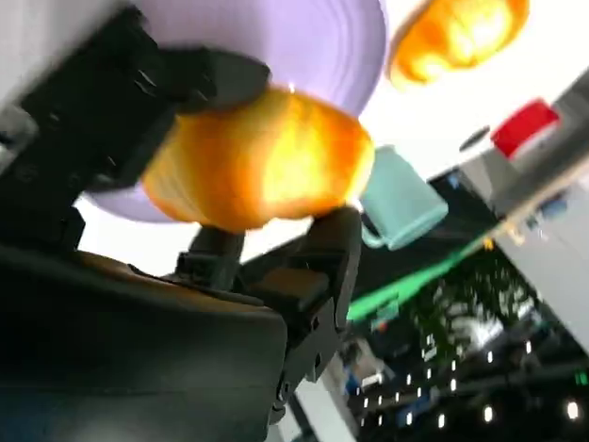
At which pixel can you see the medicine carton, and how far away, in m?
not in frame
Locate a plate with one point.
302,43
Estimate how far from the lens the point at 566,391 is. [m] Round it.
4.2 m
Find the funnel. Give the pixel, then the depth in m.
not in the image
